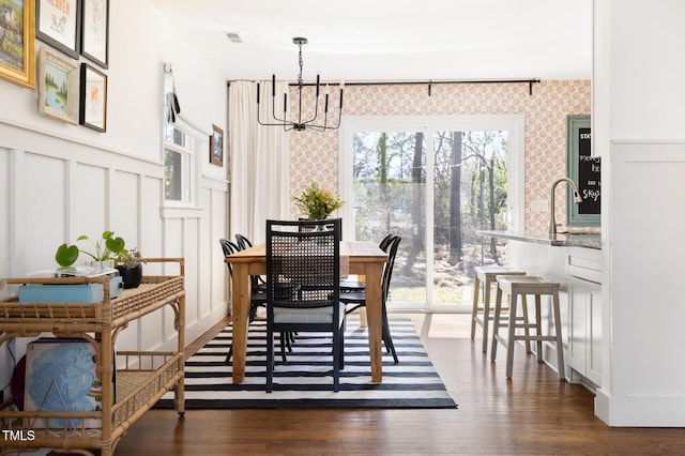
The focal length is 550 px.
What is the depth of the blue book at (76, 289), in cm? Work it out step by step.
Opposite edges: (17, 297), (122, 288)
Physical size ≈ 37.4 cm
Size in the image = √((122 − 17)² + (297 − 288)²) = 105 px
Depth = focal length × physical size / size in the image = 550 × 37.4 / 105 = 195.9 cm
